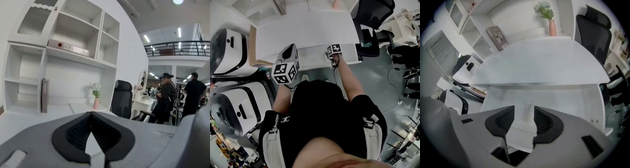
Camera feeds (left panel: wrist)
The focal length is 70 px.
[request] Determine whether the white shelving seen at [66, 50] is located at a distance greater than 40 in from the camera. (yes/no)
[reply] No.
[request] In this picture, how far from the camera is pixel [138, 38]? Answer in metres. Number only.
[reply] 1.645
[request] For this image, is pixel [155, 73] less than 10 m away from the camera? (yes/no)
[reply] Yes.
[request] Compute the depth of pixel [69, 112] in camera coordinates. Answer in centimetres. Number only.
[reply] 56.5
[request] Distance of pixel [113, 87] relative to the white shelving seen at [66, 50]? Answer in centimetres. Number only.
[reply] 61.3
